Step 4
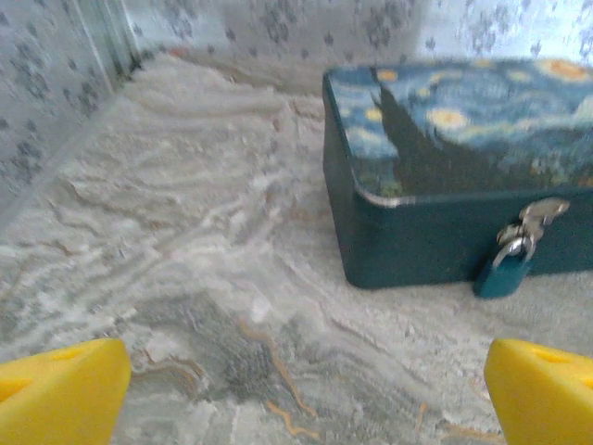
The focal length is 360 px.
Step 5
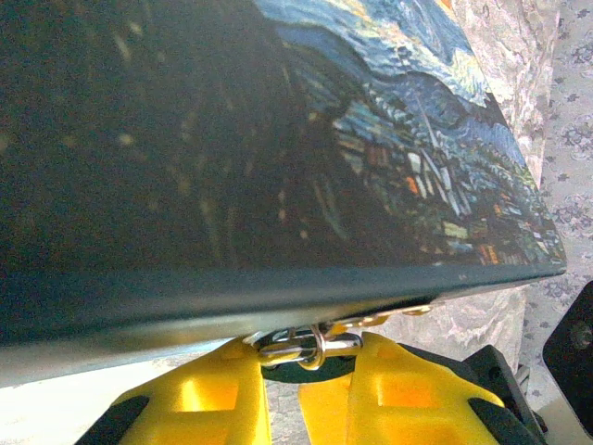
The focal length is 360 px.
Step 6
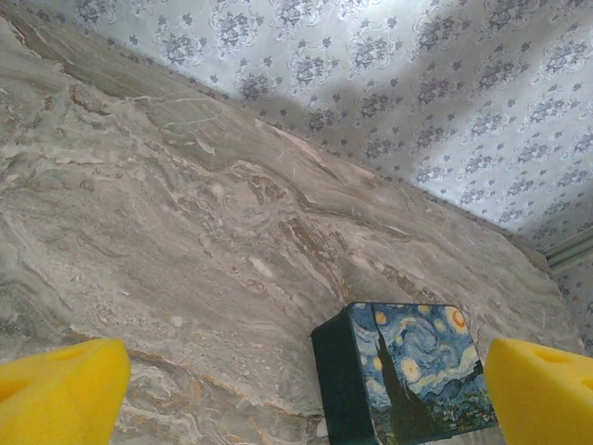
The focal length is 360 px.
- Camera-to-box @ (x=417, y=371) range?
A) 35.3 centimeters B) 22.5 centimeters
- A
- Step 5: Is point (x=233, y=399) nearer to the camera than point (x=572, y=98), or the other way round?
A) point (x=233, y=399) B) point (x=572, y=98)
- A
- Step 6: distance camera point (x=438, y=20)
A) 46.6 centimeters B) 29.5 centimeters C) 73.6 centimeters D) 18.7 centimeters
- A
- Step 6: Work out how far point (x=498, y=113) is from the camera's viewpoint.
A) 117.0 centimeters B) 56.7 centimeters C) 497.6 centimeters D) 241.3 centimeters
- B
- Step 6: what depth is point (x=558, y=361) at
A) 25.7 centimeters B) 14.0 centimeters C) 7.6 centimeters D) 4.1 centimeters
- C
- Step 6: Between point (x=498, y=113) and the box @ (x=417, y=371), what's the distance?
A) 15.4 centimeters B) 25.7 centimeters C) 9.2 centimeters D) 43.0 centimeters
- D
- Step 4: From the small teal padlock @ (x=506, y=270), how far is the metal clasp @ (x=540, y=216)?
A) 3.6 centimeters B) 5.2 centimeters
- A
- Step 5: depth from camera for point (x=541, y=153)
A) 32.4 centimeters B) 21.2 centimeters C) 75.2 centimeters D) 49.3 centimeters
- D
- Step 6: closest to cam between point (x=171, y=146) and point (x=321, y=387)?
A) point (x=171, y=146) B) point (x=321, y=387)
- B
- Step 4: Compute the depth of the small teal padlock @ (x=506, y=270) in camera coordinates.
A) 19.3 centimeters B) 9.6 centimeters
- A
